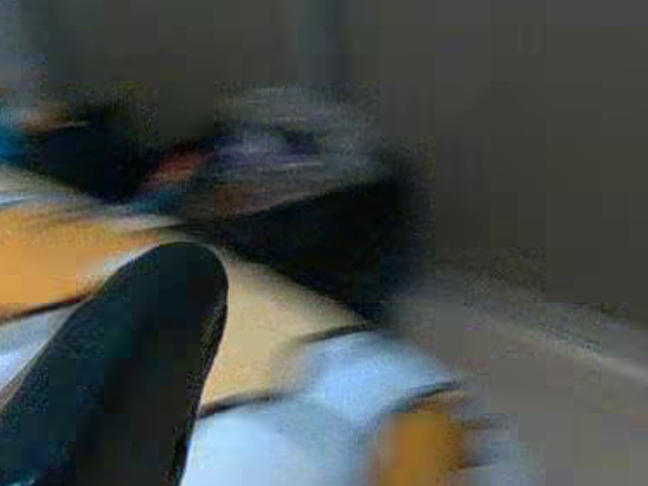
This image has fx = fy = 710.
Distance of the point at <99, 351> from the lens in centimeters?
7.4

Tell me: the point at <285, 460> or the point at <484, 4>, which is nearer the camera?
point at <285, 460>

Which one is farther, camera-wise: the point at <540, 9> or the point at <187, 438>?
point at <540, 9>

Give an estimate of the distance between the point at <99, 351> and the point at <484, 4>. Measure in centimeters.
92.7

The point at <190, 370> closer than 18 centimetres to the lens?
Yep

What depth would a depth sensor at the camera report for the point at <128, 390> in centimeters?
7.3

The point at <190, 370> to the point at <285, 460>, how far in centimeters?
19.4

